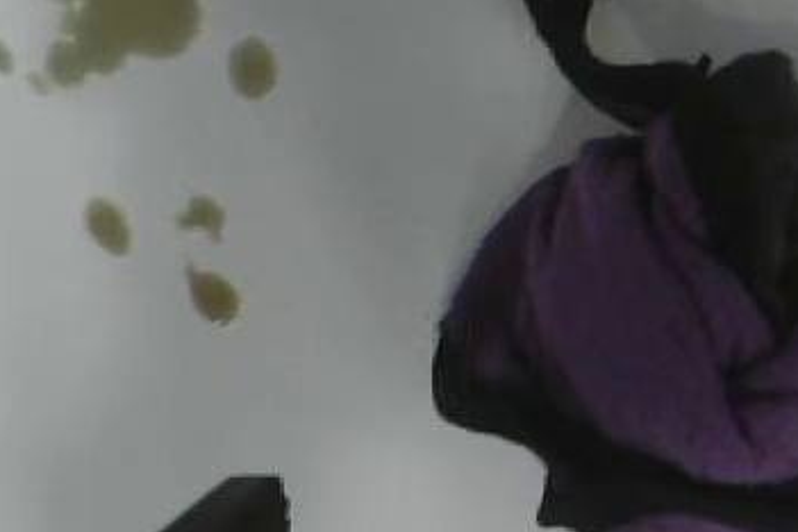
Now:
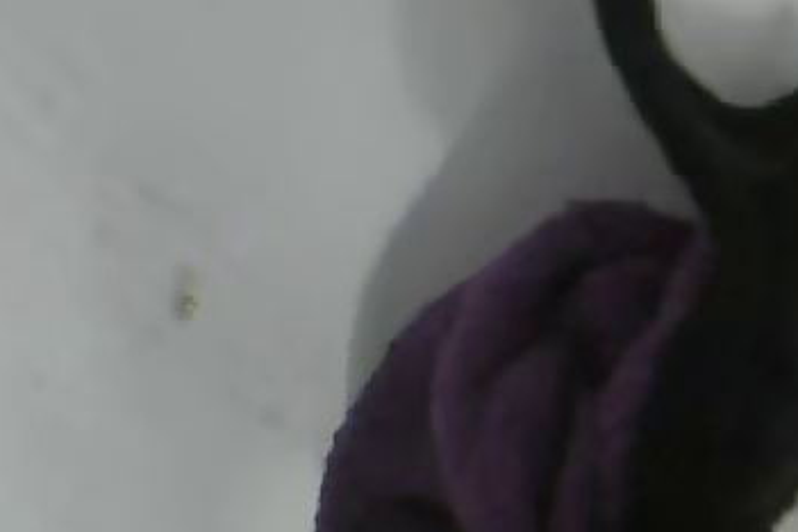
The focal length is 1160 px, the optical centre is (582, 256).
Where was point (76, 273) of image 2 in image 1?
out of view
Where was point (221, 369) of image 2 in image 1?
out of view
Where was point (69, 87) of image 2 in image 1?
out of view
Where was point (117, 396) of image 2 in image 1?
out of view
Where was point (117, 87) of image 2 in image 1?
out of view
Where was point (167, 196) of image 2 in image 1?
out of view
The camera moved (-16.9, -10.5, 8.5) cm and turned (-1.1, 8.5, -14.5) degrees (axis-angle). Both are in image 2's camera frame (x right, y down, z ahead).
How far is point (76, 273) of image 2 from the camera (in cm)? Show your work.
Same point in image 1: out of view, so can't triangulate
Depth ≈ 15.6 cm
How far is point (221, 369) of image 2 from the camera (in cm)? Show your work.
Same point in image 1: out of view, so can't triangulate
Depth ≈ 15.4 cm
